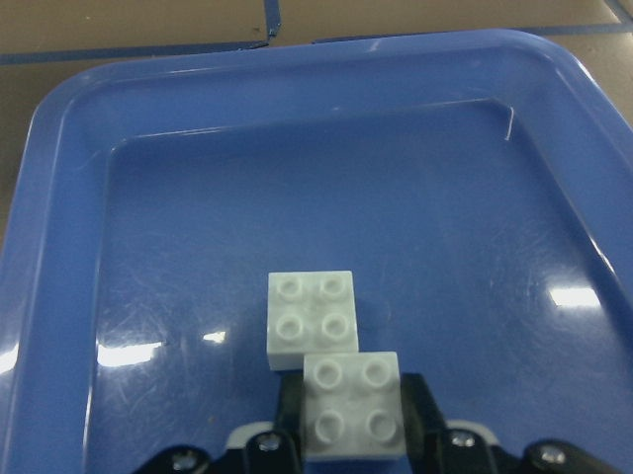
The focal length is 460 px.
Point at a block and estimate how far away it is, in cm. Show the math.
Position in the image: (311, 303)
Edges: (267, 321), (355, 319)
Span in the image = sqrt((355 - 267)^2 + (321 - 319)^2) = 88 px
Physical span ≈ 3.2 cm
Depth = focal length * physical span / span in the image = 460 * 3.2 / 88 = 16.7 cm
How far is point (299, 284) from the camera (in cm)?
17.5
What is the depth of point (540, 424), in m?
0.167
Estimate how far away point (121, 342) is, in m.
0.182
